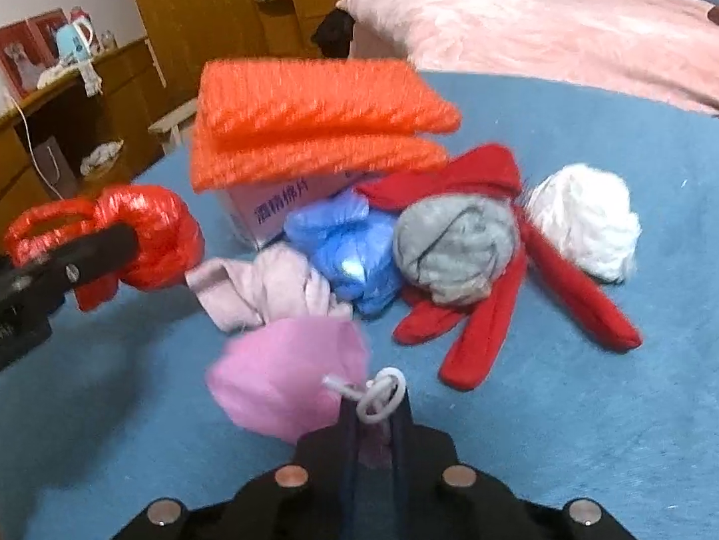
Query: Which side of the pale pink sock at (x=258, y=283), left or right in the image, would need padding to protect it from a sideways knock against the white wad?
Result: Right.
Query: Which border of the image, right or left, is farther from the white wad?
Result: Left.
